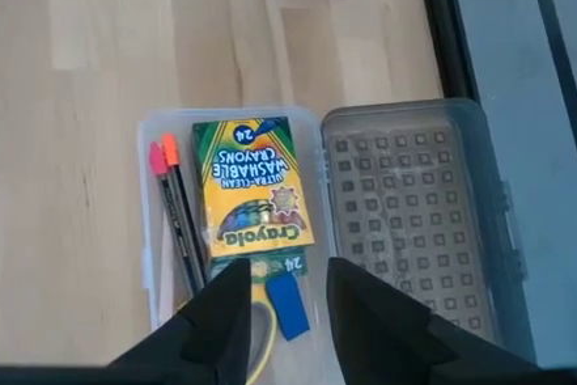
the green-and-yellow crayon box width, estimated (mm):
69
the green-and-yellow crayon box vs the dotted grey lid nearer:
green-and-yellow crayon box
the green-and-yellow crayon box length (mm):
97
